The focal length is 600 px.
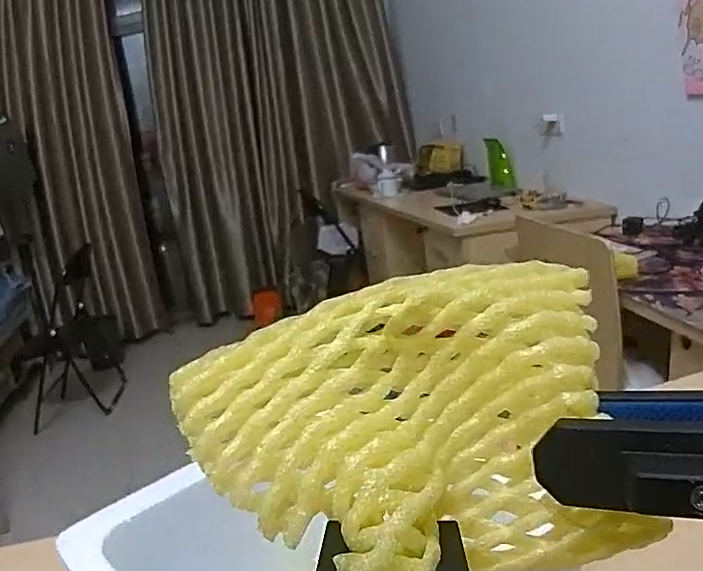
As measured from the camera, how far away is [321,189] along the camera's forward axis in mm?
3675

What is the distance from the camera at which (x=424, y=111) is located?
3.382m

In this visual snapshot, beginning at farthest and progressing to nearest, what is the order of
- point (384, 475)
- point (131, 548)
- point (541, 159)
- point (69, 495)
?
point (541, 159) > point (69, 495) > point (131, 548) > point (384, 475)

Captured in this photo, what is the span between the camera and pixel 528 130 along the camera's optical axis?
2.273 metres

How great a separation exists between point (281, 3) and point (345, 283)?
1.816 m

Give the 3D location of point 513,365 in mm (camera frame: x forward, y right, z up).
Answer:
(126, 35, -17)

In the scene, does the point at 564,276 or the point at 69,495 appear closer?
the point at 564,276

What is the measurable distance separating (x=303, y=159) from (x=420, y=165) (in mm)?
919

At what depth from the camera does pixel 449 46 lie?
112.16 inches

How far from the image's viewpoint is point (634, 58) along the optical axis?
1.545 metres

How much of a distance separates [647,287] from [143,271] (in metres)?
3.148

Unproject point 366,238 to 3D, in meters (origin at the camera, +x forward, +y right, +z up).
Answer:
(2.952, 0.070, 0.233)

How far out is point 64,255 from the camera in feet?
11.128

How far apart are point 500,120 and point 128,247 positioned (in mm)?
2289

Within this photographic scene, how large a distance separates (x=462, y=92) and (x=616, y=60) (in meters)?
1.238

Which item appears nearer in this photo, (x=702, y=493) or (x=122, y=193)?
(x=702, y=493)

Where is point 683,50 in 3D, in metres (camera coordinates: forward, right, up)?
(1.341, 0.864, 0.671)

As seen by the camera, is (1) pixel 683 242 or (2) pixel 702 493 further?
(1) pixel 683 242

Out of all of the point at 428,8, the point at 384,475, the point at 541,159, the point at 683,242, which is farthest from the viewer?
the point at 428,8

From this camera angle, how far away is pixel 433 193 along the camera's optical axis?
8.287ft

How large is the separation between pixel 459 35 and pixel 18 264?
275.9 cm

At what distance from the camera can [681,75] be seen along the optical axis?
137.5cm

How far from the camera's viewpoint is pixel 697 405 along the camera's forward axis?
0.109m
